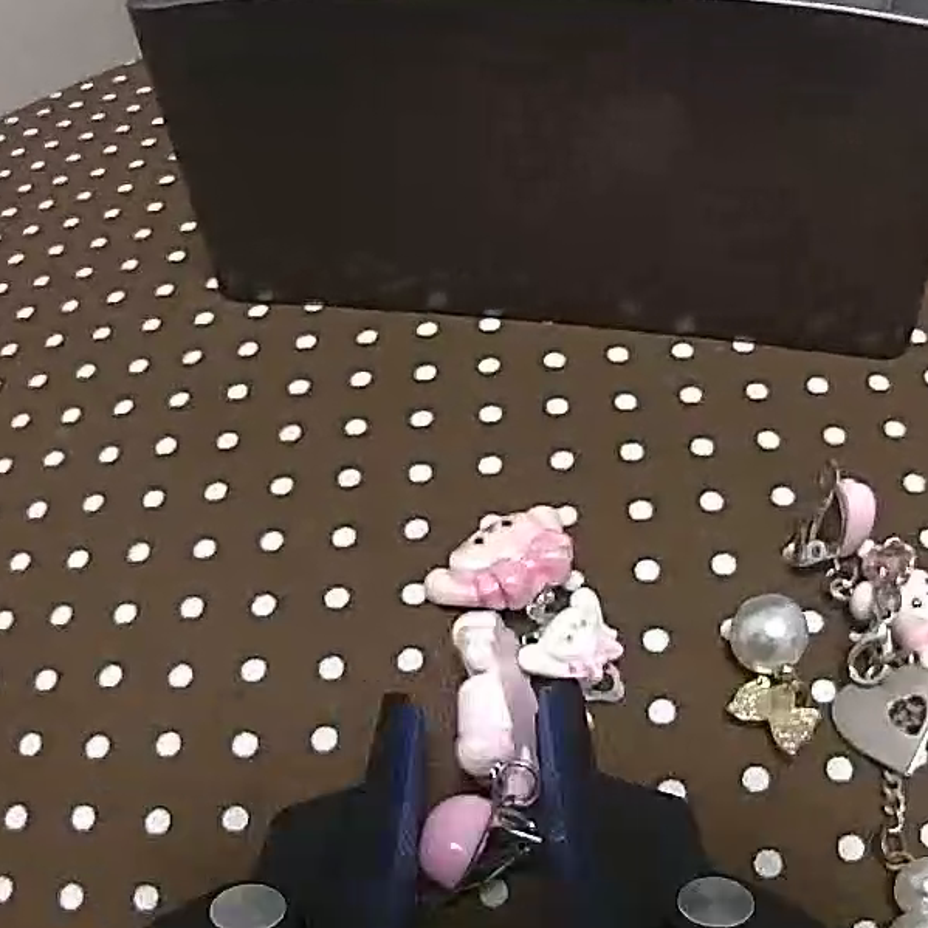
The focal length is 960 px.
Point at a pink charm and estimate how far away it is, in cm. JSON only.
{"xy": [510, 561], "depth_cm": 13.8}
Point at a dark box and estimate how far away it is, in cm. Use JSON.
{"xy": [665, 92], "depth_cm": 13.8}
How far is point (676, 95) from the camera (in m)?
0.138
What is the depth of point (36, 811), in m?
0.129
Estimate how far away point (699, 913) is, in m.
0.076
